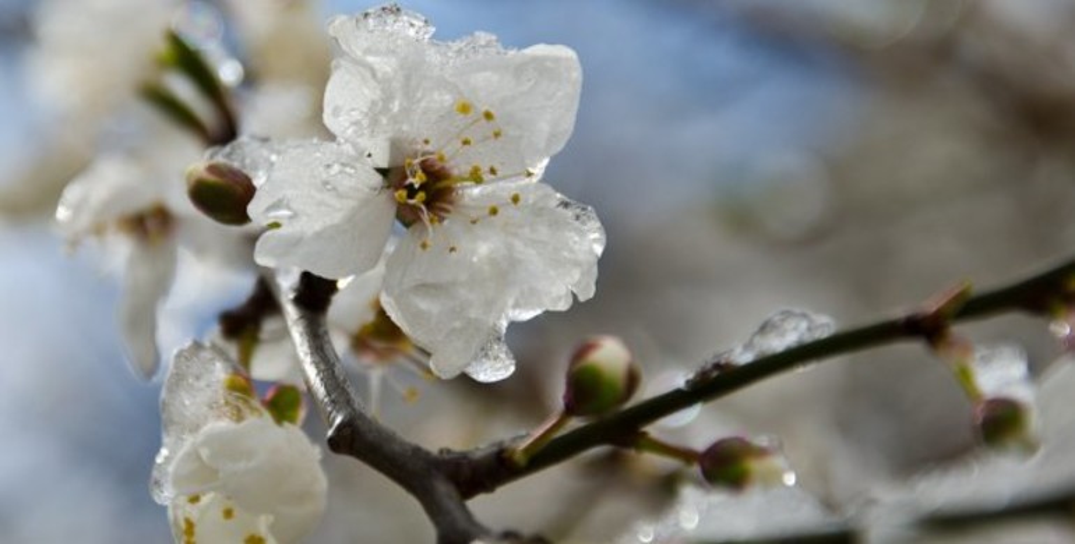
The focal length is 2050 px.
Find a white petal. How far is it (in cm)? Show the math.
Pixel: (490, 271)
Endpoints: (401, 327), (591, 209)
Size in the image = √((591 - 401)² + (327 - 209)²) = 224 px
Real size ≈ 1.4 cm
Distance = focal length × real size / size in the image = 2050 × 1.4 / 224 = 12.8 cm
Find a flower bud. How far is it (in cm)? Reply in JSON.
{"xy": [744, 463], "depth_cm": 13.2}
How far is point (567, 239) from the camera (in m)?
0.129
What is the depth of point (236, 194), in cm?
12.9
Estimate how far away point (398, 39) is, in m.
0.125
